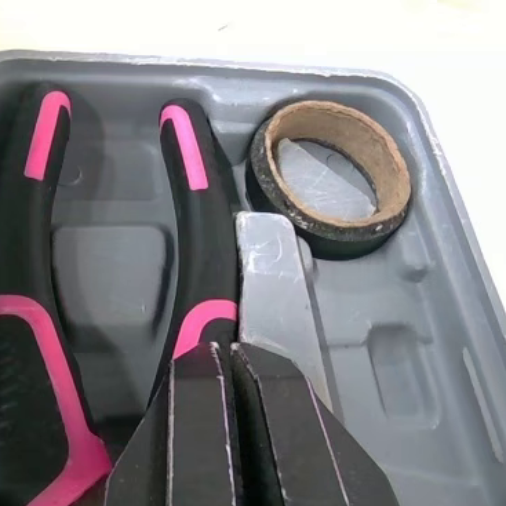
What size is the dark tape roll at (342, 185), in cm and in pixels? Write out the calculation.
True size ≈ 4.1 cm
Edges: (262, 124), (396, 227)
Size in pixels = √((396 - 262)² + (227 - 124)²) = 169 px
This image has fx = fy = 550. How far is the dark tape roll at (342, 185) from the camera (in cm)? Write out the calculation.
Depth = focal length × true size / size in pixels = 550 × 4.1 / 169 = 13.3 cm
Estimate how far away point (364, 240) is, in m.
0.123
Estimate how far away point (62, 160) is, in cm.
12.4
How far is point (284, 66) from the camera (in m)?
0.138
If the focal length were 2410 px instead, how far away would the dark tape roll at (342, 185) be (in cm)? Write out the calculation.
Depth = focal length × true size / size in pixels = 2410 × 4.1 / 169 = 58.5 cm
